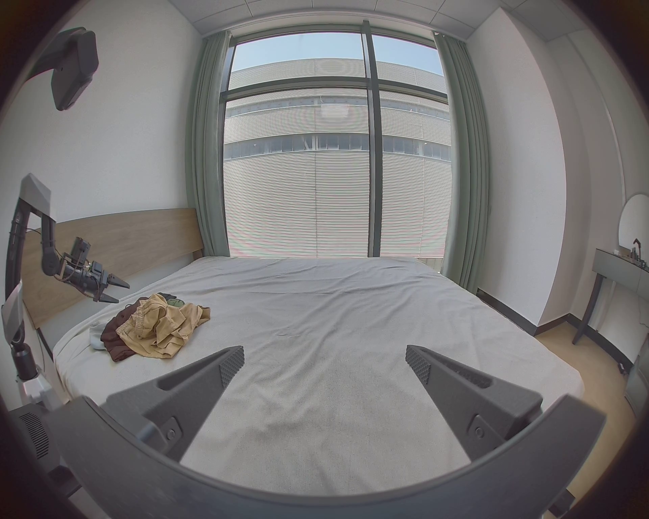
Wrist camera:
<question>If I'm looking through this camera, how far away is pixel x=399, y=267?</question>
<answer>1.20 m.</answer>
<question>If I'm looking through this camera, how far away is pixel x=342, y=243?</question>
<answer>1.62 m.</answer>
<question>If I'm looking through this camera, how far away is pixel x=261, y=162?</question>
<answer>1.43 m.</answer>
